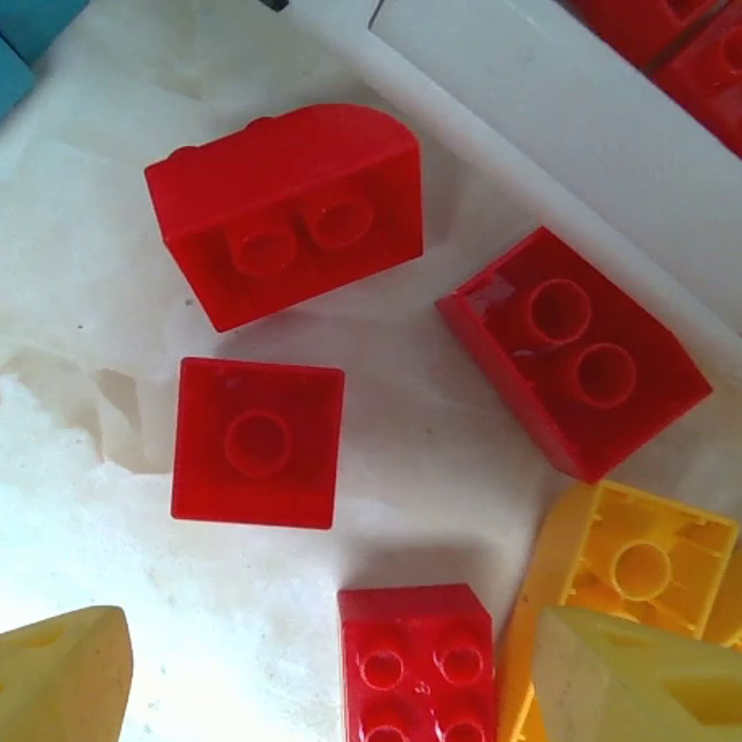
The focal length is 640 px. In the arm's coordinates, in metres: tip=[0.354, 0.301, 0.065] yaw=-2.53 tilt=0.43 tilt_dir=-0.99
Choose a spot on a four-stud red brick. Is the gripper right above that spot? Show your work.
Four-stud red brick: at (416, 674)
Where the gripper would land: (327, 541)
Offset right in the image ≈ 0.018 m
Offset up in the image ≈ -0.023 m
Image right, in the arm's axes = (cos(yaw), sin(yaw)) = (cos(-2.53), sin(-2.53)) = (-0.819, -0.574)
Image up, in the arm's axes = (-sin(yaw), cos(yaw)) = (0.574, -0.819)
Move = offset right · image right + offset up · image up = 0.018 · (-0.819, -0.574) + (-0.023) · (0.574, -0.819) = (-0.028, 0.009) m
Goal = tip + move = (0.354, 0.301) + (-0.028, 0.009) = (0.326, 0.310) m
Distance to move = √((-0.028)² + 0.009²) = 0.029 m
Lined up (within 0.02 m)? 0.029 ≥ 0.02, so no
